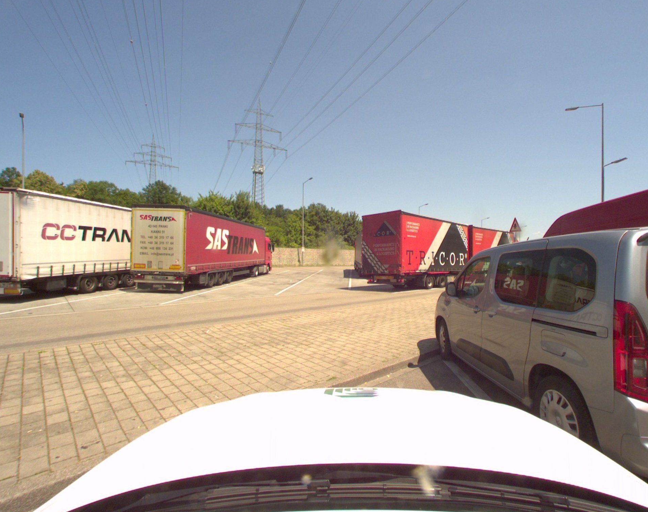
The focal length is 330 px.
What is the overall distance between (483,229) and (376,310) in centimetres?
1716

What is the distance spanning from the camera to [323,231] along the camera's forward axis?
56476mm

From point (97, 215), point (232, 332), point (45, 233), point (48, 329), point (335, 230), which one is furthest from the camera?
point (335, 230)

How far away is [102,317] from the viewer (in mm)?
9901

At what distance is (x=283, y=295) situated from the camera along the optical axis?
15536mm

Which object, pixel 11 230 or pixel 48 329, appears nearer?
pixel 48 329

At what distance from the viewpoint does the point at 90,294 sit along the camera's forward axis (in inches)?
602

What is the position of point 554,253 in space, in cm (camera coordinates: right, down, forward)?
(187, -2, 254)

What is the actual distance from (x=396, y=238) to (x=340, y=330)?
33.1 feet

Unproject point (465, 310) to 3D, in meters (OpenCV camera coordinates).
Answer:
(1.85, 0.70, 4.14)

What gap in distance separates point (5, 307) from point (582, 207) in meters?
16.7

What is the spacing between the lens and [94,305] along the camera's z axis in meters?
12.3

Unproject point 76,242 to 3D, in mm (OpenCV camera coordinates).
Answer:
(-10288, -561, 14611)

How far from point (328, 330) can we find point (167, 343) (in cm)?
292

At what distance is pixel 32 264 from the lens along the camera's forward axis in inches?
505

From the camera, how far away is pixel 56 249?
13720 mm

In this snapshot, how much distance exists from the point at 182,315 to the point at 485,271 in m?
8.62

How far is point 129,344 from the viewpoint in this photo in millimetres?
5811

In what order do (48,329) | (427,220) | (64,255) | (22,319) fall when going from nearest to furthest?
1. (48,329)
2. (22,319)
3. (64,255)
4. (427,220)

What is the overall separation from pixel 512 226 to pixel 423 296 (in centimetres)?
686

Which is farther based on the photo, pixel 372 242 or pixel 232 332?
pixel 372 242

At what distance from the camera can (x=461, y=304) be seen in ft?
14.1
